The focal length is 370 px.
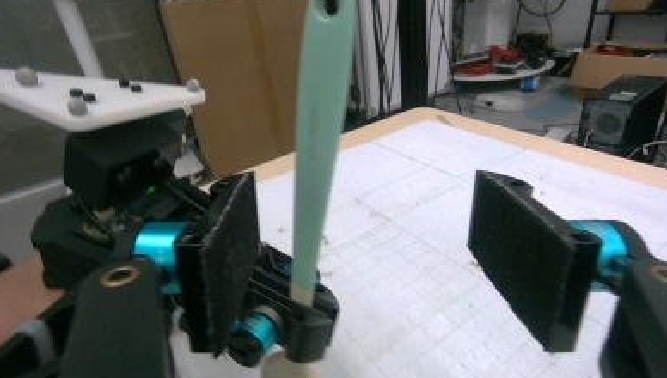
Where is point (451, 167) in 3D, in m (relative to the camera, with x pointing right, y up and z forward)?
(0.161, 0.030, 0.514)

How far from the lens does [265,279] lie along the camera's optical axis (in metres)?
0.166

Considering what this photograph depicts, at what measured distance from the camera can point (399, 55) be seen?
142.3 cm

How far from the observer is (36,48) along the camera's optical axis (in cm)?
186.4

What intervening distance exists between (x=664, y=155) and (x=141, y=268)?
1892mm

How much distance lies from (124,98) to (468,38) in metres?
3.149

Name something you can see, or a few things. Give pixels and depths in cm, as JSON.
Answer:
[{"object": "handle", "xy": [322, 124], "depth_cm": 10.8}]

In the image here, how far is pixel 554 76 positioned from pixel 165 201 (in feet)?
10.717

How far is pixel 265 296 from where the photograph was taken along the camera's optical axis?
152 mm

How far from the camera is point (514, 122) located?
2156 millimetres

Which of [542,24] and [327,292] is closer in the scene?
[327,292]

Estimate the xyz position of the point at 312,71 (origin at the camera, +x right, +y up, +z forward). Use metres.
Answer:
(-0.006, 0.032, 0.101)

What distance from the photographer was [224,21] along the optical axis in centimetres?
161.4

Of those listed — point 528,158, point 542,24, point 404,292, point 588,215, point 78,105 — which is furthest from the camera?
point 542,24

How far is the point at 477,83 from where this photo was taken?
284.5 cm

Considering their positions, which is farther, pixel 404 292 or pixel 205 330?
pixel 404 292

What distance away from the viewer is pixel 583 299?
0.222 ft

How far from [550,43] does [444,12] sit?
1.279m
